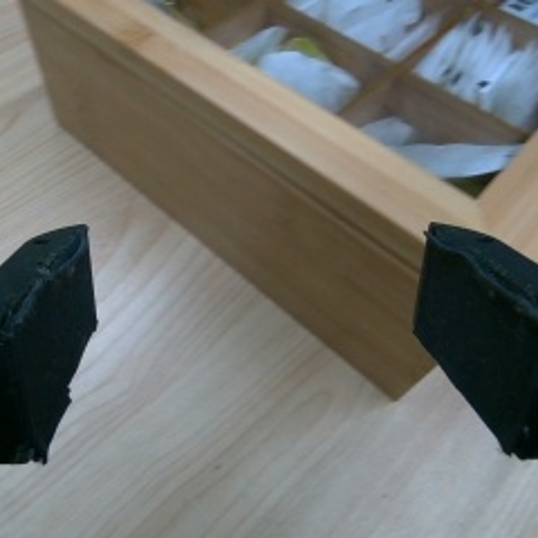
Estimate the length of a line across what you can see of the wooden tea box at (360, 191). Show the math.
Physical span: about 13.3 cm
Endpoints: (360, 45), (360, 370)
Apparent span = 370 - 45 = 325 px
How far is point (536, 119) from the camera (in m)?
0.20
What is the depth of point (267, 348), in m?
0.20
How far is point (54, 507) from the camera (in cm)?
17.0
